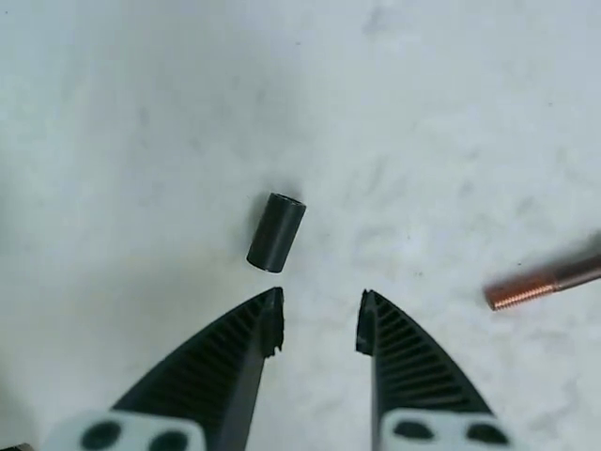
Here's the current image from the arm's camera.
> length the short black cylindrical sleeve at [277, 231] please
It's 3.5 centimeters long.
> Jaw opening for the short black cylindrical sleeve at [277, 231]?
Close to 1.8 centimeters.
